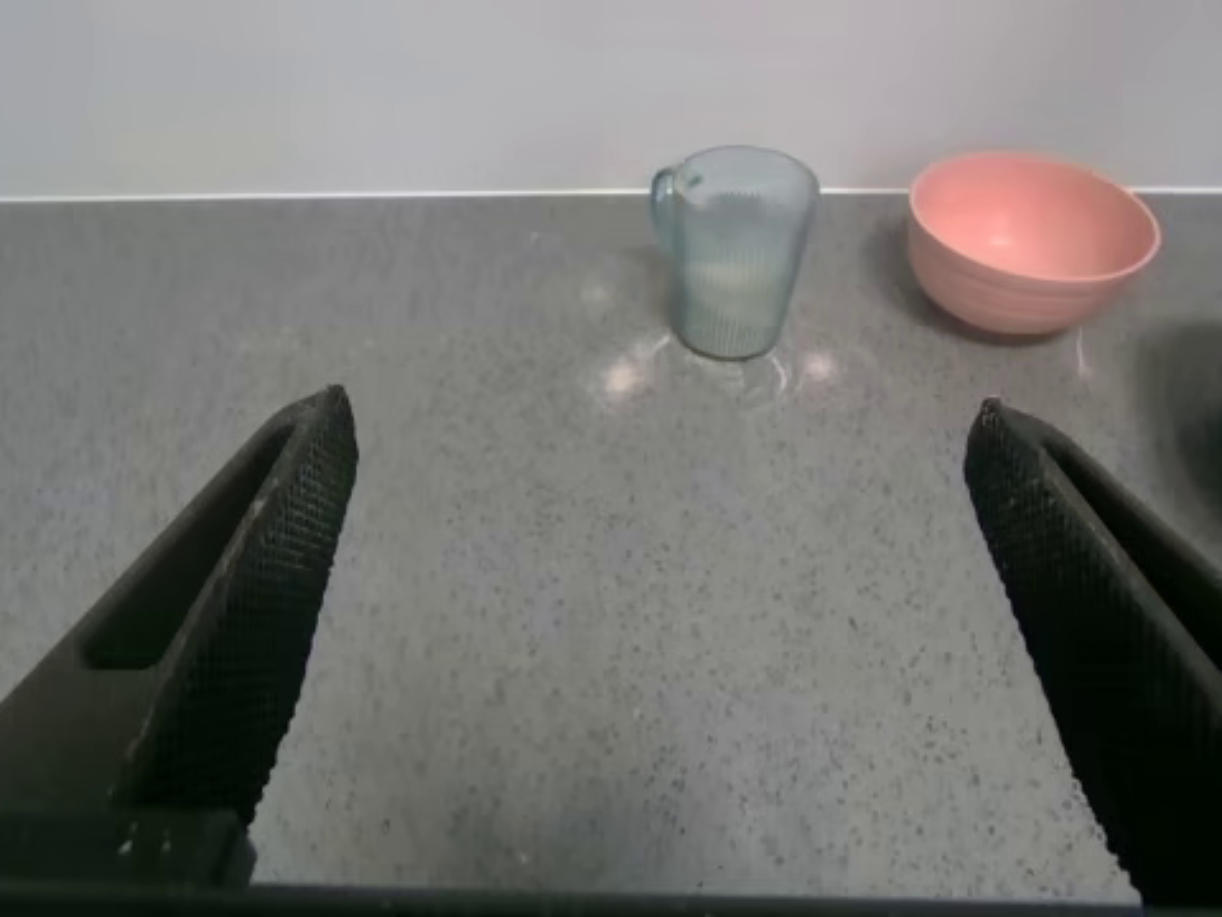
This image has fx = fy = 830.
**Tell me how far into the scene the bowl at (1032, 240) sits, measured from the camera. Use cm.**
About 55.6 cm

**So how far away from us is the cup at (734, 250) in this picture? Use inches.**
About 18.2 in

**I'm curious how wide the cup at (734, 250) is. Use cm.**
About 8.8 cm

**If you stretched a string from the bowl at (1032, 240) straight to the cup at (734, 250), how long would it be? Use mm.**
About 242 mm

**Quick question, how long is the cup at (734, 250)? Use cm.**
About 12.7 cm

